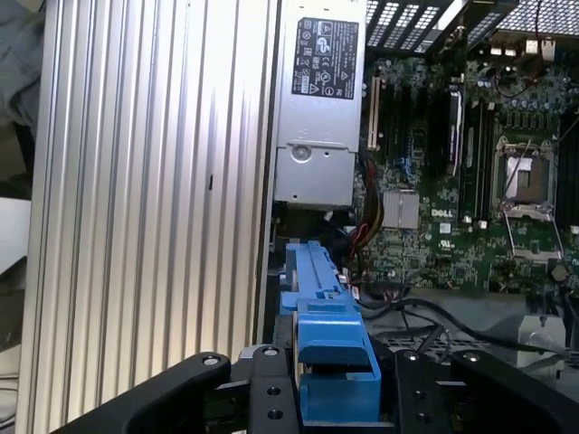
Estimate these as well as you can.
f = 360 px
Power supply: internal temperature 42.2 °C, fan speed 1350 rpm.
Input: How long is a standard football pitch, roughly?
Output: About 105 metres
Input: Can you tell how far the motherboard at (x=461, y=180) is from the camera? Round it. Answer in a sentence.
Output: The camera is 44 cm from the motherboard at (x=461, y=180).
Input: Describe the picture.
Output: A black gripper is at a blue plastic part inside an opened computer, with a metal power supply, a green circuit board and a ribbed metal surface in view.
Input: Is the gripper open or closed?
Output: It is partly open, with a blue part between its jaws.
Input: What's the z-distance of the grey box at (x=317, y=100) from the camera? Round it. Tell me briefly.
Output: Depth: 29 cm.
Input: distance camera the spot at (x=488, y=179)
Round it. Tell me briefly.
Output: Approximately 44 cm.
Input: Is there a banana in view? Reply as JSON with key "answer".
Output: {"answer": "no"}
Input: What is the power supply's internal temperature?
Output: 42.2 °C
